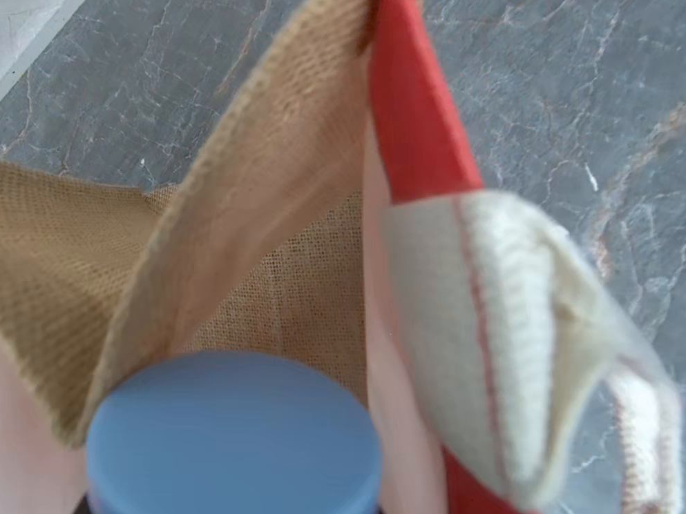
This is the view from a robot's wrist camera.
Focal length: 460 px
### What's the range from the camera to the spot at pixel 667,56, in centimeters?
29.3 cm

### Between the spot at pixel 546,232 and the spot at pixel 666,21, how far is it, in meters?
0.287 m

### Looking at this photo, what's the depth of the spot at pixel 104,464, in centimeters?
6.7 cm

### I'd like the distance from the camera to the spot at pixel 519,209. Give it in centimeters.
7.7 cm

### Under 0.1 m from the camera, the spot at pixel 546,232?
Yep

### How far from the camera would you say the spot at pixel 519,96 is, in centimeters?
30.4 cm

